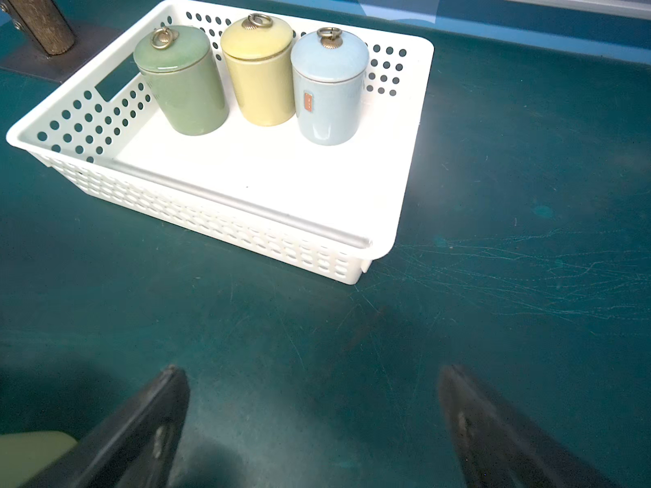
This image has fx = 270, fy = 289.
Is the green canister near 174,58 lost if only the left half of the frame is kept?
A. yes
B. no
B

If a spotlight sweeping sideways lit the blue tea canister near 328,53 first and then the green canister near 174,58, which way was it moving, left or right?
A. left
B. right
A

